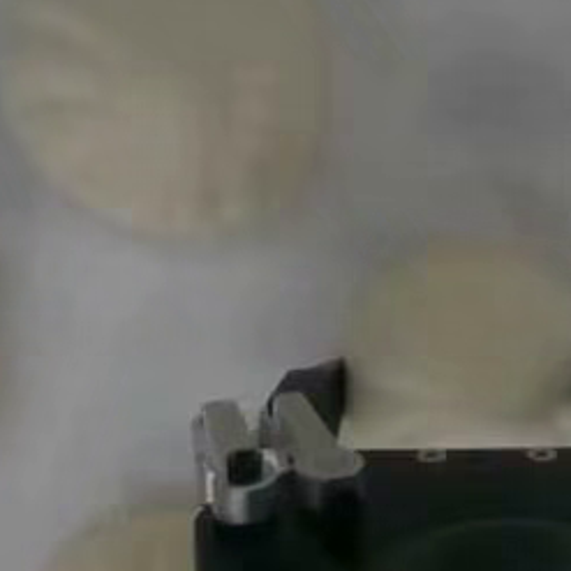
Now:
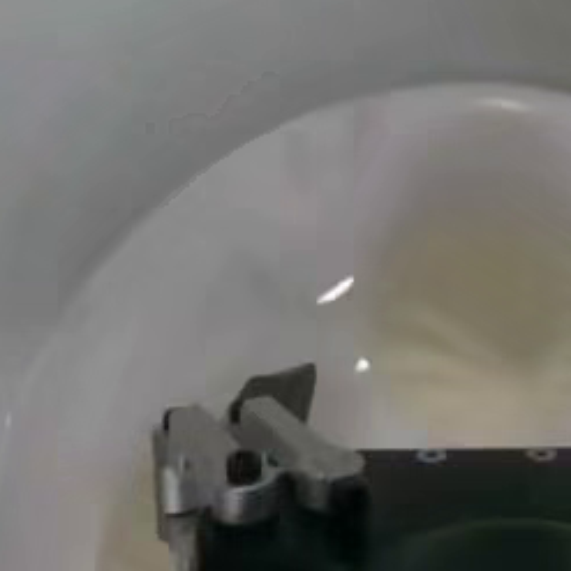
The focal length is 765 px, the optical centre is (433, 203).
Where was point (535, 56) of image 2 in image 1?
out of view
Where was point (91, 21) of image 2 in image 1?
out of view
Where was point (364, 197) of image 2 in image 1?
out of view
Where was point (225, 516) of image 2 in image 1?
on the gripper
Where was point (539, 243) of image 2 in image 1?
out of view
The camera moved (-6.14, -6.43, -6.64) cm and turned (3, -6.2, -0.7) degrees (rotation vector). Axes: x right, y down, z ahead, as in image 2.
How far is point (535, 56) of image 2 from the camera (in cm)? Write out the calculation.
Match in image 1: out of view, so can't triangulate
Depth by eye: about 28.0 cm
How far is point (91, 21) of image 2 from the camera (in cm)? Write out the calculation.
Match in image 1: out of view, so can't triangulate
Depth by eye: about 24.7 cm
